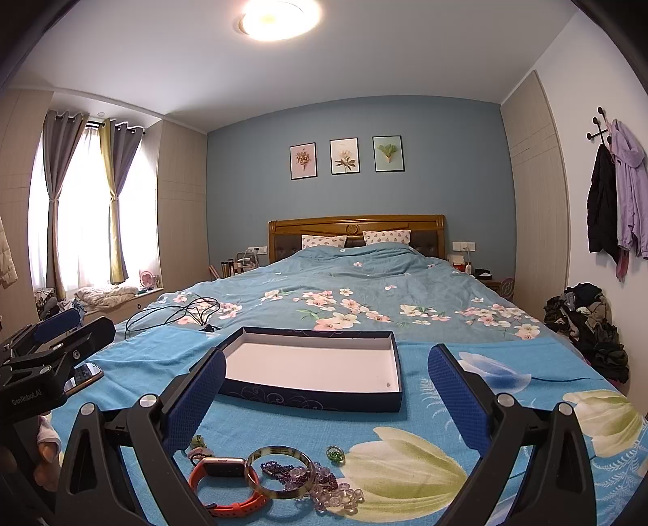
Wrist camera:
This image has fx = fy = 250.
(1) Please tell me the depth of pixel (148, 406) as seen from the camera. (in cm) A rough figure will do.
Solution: approximately 6 centimetres
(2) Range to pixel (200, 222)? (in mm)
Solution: approximately 2780 millimetres
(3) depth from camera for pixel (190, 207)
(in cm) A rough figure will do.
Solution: approximately 258 centimetres
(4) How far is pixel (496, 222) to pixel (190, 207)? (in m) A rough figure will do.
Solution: approximately 3.43 metres
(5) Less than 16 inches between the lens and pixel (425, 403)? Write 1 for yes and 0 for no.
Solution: 1
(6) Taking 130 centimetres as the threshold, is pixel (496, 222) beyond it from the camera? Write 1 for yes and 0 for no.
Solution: 1
